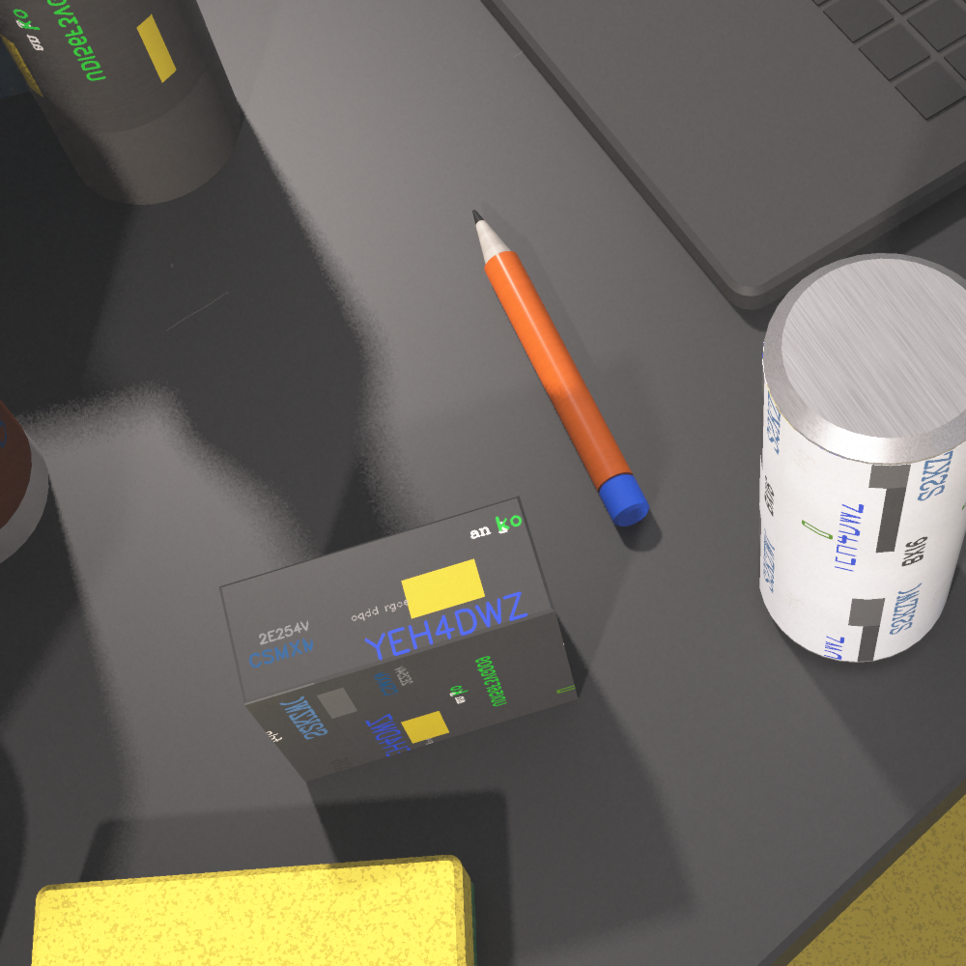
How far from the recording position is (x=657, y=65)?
0.581m

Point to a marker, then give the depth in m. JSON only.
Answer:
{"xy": [561, 380], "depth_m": 0.535}

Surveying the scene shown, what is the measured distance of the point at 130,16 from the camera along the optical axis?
1.720 ft

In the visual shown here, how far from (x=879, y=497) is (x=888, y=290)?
1.81 inches

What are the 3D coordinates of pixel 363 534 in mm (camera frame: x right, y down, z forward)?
(-36, 16, 535)

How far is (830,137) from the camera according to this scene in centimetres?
56.0

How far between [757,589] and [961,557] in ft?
0.191

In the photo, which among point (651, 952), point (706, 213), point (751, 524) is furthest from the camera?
point (706, 213)

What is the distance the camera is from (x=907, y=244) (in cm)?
55.3

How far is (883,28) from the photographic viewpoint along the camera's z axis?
575mm

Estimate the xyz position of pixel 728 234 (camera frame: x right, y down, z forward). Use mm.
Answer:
(76, -77, 549)

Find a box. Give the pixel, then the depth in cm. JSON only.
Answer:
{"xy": [399, 640], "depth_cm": 44.3}

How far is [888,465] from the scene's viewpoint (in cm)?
38.2

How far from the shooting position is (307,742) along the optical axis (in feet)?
1.563

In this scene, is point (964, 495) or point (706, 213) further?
point (706, 213)

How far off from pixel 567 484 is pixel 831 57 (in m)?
0.167

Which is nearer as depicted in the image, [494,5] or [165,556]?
[165,556]

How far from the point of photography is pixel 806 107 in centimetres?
56.6

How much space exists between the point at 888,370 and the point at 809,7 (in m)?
0.237
